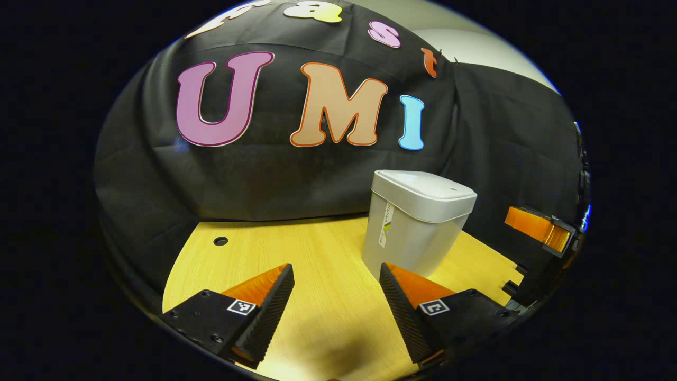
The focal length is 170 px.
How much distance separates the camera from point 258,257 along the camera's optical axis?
16.43 inches

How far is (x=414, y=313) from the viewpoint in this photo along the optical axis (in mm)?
68

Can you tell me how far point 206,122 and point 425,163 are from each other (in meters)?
0.850

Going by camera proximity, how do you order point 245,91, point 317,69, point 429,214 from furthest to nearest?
point 317,69 → point 245,91 → point 429,214

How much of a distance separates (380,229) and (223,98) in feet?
1.795

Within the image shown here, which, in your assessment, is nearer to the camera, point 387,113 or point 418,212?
point 418,212

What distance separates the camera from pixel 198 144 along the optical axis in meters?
0.331

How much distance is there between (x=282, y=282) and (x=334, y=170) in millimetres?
475

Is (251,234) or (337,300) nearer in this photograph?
(337,300)

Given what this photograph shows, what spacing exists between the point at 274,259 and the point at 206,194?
31.8 cm

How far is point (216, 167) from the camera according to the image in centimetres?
39.3

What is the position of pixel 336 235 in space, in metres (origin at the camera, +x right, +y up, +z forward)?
(-0.007, -0.159, 0.578)

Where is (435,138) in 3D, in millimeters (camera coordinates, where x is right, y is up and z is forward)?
(450, 299, 660)

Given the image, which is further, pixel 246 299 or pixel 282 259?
pixel 282 259

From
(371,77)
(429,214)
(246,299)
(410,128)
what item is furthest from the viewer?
(410,128)

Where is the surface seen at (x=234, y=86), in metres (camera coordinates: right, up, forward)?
(-0.264, 0.313, 0.281)

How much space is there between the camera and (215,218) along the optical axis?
49.7 cm

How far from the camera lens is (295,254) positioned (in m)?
0.459

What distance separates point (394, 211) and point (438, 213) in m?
0.085

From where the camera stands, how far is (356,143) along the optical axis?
539 millimetres

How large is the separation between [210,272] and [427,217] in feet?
1.742

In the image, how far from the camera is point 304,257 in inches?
17.87

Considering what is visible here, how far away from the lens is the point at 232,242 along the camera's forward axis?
45.3cm
